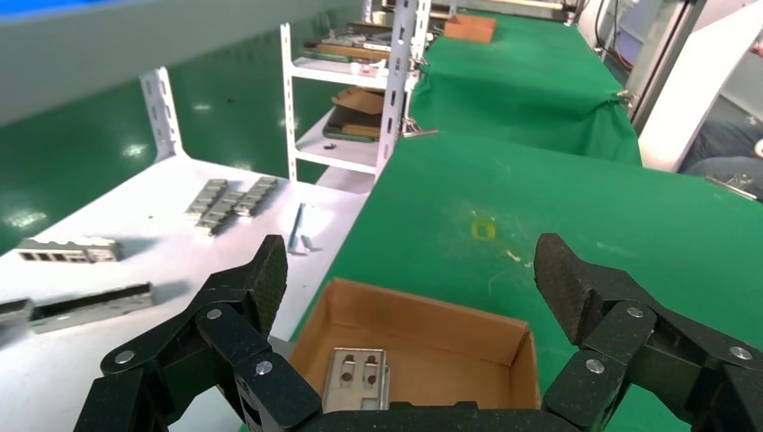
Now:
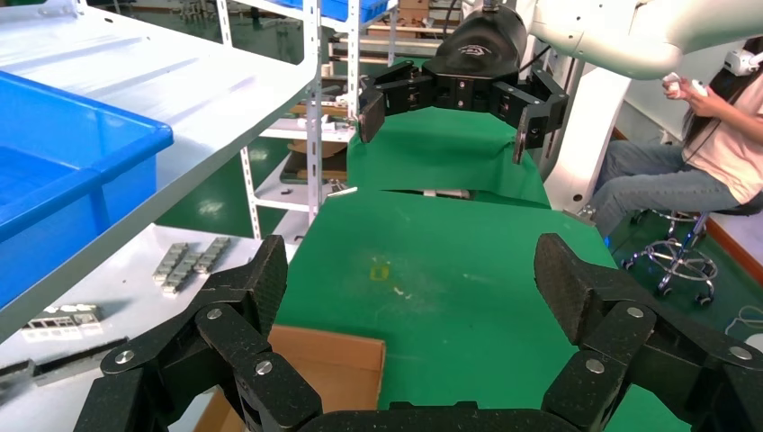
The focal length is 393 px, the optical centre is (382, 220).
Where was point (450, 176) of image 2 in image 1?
[530, 135]
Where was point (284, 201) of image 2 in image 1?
[327, 155]
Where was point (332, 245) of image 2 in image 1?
[416, 191]
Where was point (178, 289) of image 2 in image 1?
[215, 232]
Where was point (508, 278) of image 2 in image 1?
[658, 254]
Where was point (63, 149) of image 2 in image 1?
out of view
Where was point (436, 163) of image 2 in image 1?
[512, 121]
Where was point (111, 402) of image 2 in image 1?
on the gripper
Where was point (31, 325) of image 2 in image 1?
[36, 256]
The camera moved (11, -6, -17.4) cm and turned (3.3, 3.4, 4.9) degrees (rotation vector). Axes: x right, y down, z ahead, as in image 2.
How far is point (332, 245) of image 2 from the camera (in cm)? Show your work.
Same point in image 1: (416, 191)
Lens distortion: small
Without the rotation = (416, 191) rotated by (-3.3, -3.4, -4.9) degrees = (391, 212)
Parallax in x = 391 - 332 = 59 px
Pixels from centre = 391 - 382 = 9 px
Depth = (focal length * move right - pixels from centre * move ahead) / parallax = (393 * 11 - 9 * (-17.4)) / 59 = (4323 - (-156.6)) / 59 = 4479.6 / 59 = 75.9 cm
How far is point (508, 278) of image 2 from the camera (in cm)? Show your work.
Same point in image 1: (658, 254)
Lens distortion: small
Without the rotation = (658, 254) rotated by (-3.3, -3.4, -4.9) degrees = (629, 253)
Parallax in x = 629 - 508 = 121 px
Pixels from centre = 629 - 382 = 247 px
Depth = (focal length * move right - pixels from centre * move ahead) / parallax = (393 * 11 - 247 * (-17.4)) / 121 = (4323 - (-4297.8)) / 121 = 8620.8 / 121 = 71.2 cm
